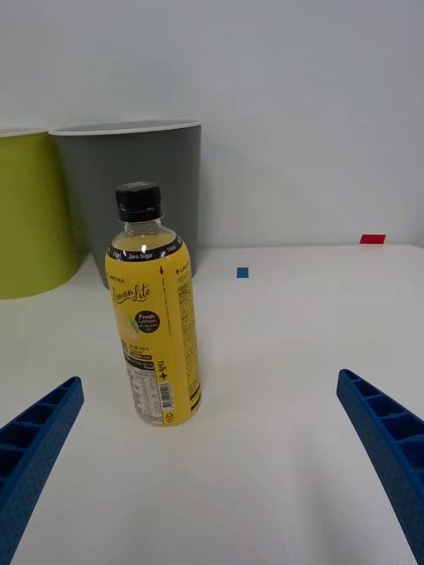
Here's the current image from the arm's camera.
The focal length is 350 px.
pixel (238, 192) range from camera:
62cm.
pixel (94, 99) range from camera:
55cm.
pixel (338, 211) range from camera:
63cm.
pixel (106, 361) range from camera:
39cm.
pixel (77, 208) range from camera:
49cm.
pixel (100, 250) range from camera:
49cm.
